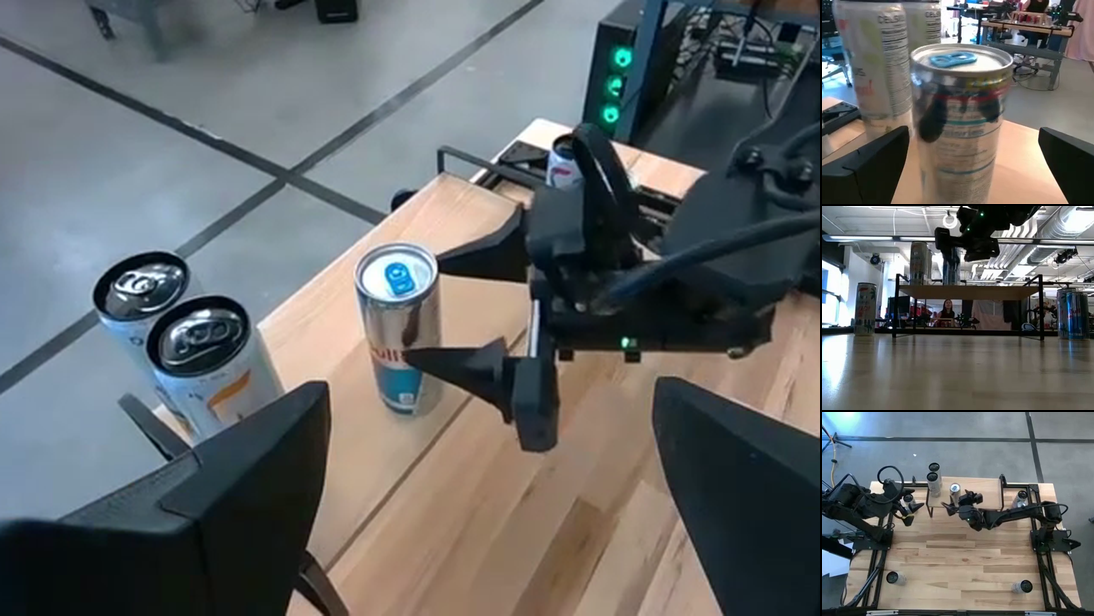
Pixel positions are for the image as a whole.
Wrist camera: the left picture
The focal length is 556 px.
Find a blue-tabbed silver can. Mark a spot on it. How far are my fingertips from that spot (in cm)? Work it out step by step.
Where the fingertips would meet: pixel (490, 409), depth ~ 11.0 cm
Blue-tabbed silver can: pixel (396, 326), depth ~ 34.0 cm
Forward = object depth - fingertip depth = 34.0 - 11.0 = 23.0 cm
Right of the fingertips ~ -3.6 cm
Down from the fingertips ~ -1.1 cm
Straight-line distance = sqrt(forward**2 + right**2 + down**2) = sqrt(23.0**2 + (-3.6)**2 + (-1.1)**2) = 23.3 cm
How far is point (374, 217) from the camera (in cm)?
213.5
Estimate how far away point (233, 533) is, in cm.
6.7
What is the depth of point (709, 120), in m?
2.36
